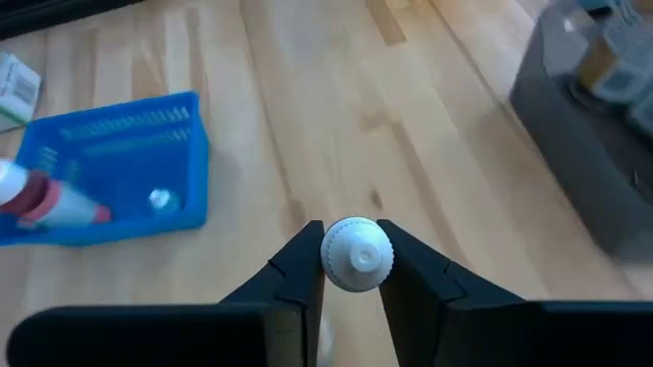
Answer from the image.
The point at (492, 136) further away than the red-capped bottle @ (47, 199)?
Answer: Yes.
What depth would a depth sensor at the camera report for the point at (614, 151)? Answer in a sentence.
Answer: The camera is 10.6 inches from the point at (614, 151).
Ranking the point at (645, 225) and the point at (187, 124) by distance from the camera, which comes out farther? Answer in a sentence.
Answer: The point at (187, 124) is farther.
